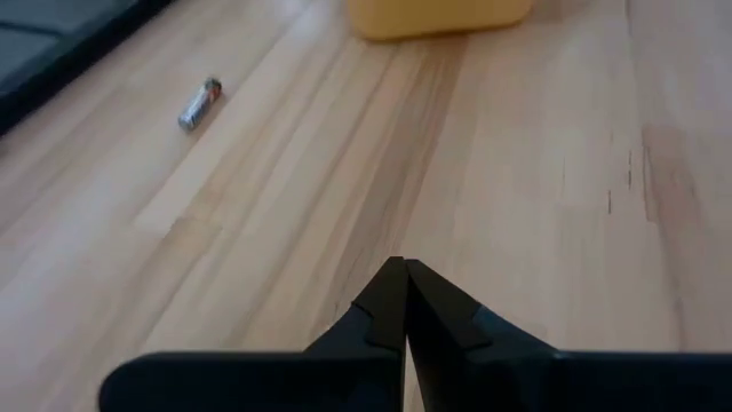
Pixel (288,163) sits 212 millimeters from the camera.
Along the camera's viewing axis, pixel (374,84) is 251 millimeters out.
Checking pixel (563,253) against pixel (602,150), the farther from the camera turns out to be pixel (602,150).
